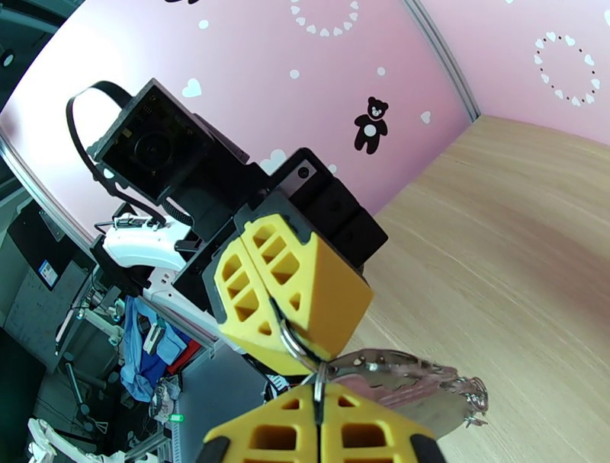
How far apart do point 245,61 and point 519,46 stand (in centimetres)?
62.0

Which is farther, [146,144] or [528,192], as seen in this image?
[528,192]

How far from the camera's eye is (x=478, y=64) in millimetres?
658

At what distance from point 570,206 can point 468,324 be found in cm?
28.6

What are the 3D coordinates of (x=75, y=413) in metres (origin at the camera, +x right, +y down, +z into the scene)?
(-2.462, 1.753, 2.086)

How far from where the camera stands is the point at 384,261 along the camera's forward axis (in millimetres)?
648

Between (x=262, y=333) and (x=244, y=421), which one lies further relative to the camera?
(x=262, y=333)

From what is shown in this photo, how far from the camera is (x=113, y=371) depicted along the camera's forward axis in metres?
2.330

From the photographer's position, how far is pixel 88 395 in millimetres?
2015

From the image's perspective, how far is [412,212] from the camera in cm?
69.6

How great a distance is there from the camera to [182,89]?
0.599m

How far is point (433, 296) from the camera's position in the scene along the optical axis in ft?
1.687

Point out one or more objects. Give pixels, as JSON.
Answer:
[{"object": "keys", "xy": [415, 381]}, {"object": "keyring", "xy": [288, 338]}]

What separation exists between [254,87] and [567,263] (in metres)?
0.702

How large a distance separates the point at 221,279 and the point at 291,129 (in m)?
0.645

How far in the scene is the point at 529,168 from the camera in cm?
54.2

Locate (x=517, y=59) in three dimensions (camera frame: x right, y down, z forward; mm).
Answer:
(456, -414, 523)

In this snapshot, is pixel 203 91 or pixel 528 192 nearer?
pixel 528 192
